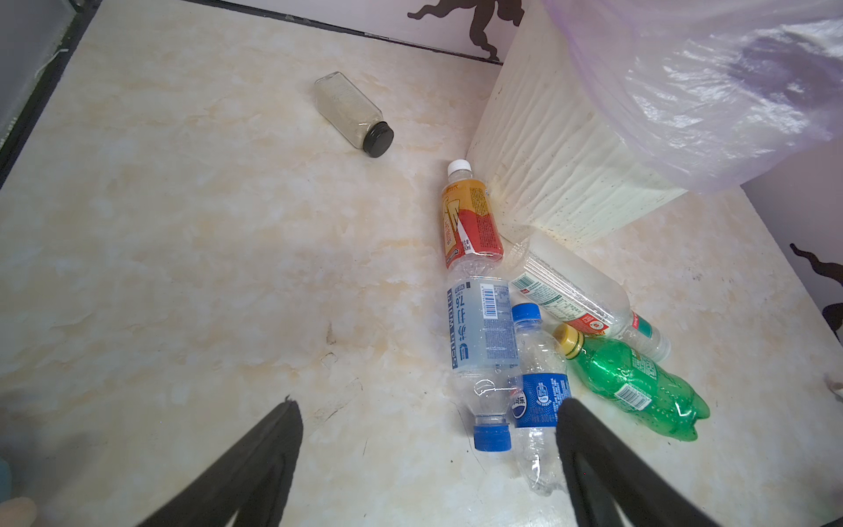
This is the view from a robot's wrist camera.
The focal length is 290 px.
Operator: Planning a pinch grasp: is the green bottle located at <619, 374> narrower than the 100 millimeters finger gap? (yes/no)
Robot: Yes
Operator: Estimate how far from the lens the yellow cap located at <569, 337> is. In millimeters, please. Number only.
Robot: 303
